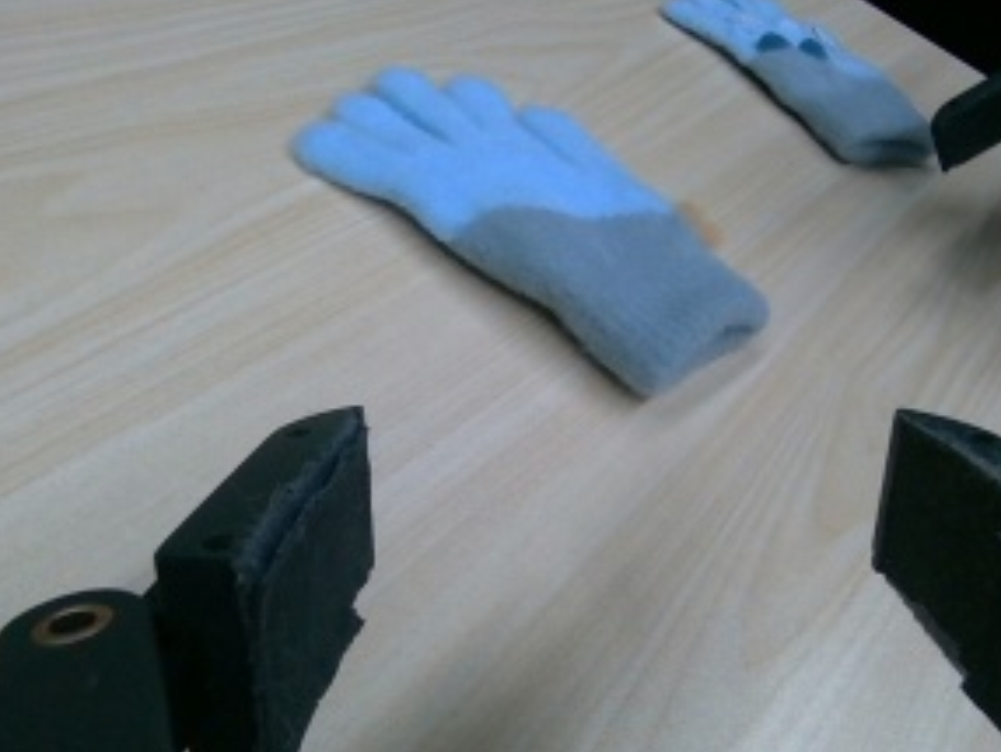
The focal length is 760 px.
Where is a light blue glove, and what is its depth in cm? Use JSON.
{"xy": [491, 169], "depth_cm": 21.4}
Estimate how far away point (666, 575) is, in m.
0.163
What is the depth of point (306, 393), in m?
0.164
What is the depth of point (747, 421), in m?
0.199
